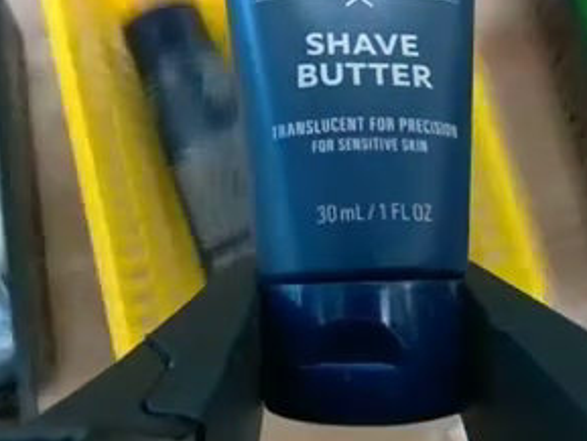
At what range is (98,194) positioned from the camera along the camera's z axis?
18.1 centimetres

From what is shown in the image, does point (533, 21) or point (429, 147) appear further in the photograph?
point (533, 21)

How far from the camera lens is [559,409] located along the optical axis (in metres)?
0.067

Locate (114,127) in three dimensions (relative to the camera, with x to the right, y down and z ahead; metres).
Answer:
(-0.055, -0.029, 0.201)

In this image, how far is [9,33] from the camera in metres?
0.204

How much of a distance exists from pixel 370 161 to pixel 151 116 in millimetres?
149

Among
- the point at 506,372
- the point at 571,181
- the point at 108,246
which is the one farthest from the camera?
the point at 571,181

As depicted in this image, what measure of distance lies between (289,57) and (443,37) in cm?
2.2

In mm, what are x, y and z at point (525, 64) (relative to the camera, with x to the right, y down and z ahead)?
(85, -58, 239)

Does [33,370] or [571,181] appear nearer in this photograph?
[33,370]

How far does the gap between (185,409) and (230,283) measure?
0.113 ft

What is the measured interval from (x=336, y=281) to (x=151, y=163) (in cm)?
14.7

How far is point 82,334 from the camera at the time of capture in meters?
0.232

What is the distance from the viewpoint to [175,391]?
0.065 metres

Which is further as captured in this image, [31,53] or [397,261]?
[31,53]

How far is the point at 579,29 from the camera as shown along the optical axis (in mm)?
187

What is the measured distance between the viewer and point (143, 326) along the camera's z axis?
185mm

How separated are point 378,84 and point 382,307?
0.030 metres

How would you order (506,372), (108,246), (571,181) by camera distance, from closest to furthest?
(506,372), (108,246), (571,181)

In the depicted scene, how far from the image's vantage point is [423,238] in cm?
9.0

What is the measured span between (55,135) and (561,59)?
0.180 metres

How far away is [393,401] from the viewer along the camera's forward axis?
88 mm

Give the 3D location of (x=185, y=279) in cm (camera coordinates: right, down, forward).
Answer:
(-3.6, 2.0, 22.4)
